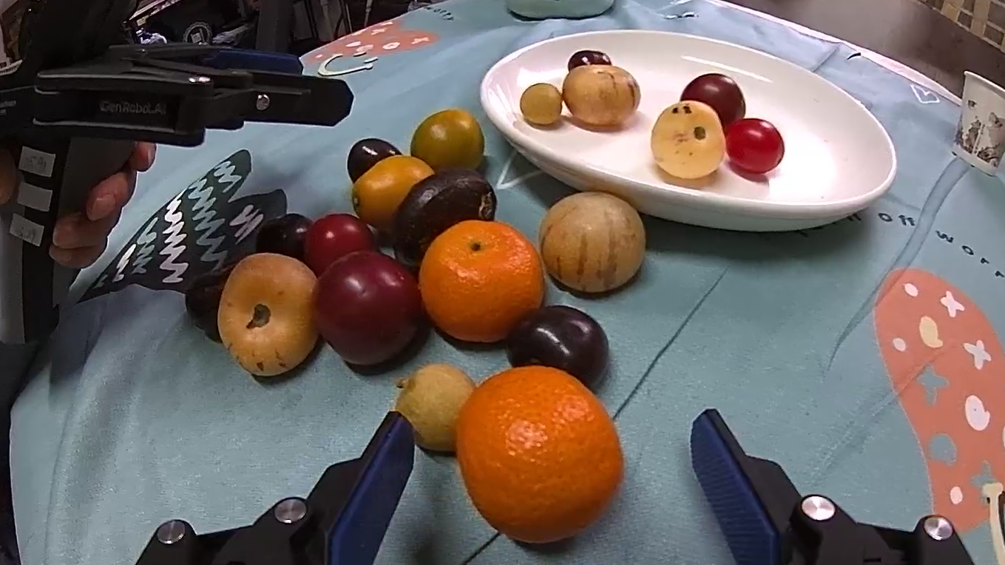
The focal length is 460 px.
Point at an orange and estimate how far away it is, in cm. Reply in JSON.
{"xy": [538, 452], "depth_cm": 9.5}
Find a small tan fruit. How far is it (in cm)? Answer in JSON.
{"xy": [432, 398], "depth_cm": 12.2}
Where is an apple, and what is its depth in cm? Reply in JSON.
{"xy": [370, 315], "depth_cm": 14.1}
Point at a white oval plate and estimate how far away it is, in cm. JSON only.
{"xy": [838, 165], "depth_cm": 23.1}
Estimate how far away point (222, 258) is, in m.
0.191
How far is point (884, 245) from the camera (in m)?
0.196
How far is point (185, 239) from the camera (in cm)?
20.2
